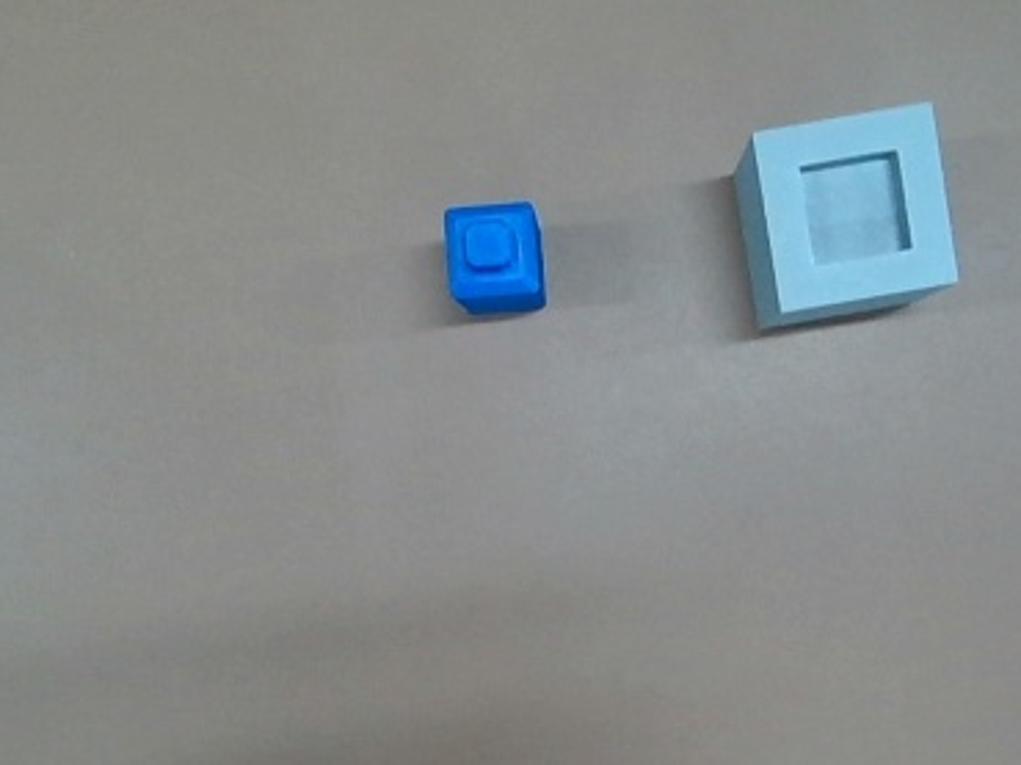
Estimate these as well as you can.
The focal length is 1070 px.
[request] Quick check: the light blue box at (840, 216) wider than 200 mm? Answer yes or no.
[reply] No
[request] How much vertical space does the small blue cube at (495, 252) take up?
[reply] 70 mm
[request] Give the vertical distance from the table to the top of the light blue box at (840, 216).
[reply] 72 mm
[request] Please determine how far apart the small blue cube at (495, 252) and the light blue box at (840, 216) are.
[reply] 175 mm
